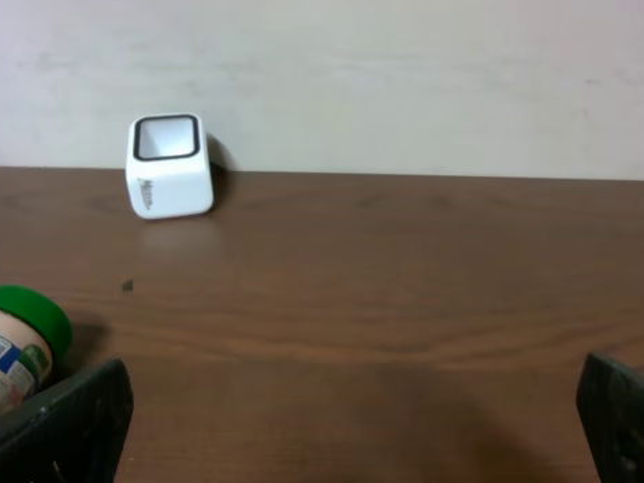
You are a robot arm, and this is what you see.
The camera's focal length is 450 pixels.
Does the left side of the frame lie nearer to the scanner than the right side does?
Answer:
Yes
To separate the scanner from the gripper, is it good advice to move the scanner toward the camera image's left?
Answer:
Yes
